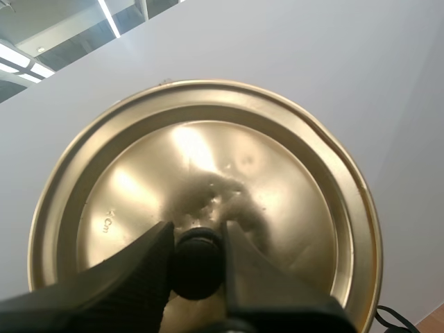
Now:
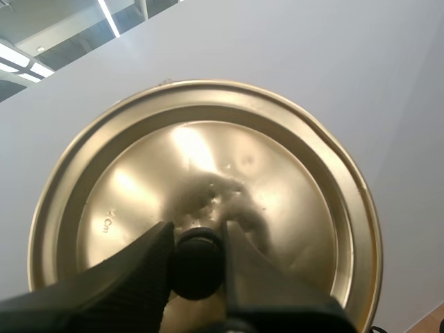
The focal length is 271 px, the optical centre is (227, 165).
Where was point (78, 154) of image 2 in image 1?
[77, 154]
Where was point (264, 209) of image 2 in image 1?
[264, 208]
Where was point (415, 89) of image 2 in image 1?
[415, 89]
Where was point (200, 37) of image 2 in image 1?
[201, 38]
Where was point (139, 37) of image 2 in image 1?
[139, 38]
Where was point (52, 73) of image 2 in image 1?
[52, 73]
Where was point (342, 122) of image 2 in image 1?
[342, 122]
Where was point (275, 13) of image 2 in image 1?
[276, 13]
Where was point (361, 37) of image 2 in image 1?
[361, 38]
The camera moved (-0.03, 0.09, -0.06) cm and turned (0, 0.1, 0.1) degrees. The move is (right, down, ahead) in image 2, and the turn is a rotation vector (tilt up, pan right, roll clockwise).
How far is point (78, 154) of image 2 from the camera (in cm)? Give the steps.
Same point in image 1: (77, 154)
Lens distortion: small
With the camera's turn undone = (77, 154) rotated by (0, -0.1, -0.1) degrees = (76, 154)
Shift in x = 76 - 78 = -2 px, too small to triangulate
Depth by eye ~ 14.3 cm
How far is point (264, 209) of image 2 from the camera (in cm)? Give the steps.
Same point in image 1: (264, 208)
Lens distortion: small
With the camera's turn undone = (264, 208) rotated by (0, -0.1, -0.1) degrees = (264, 208)
Shift in y = 208 - 209 = -1 px, too small to triangulate
Depth by eye ~ 14.3 cm
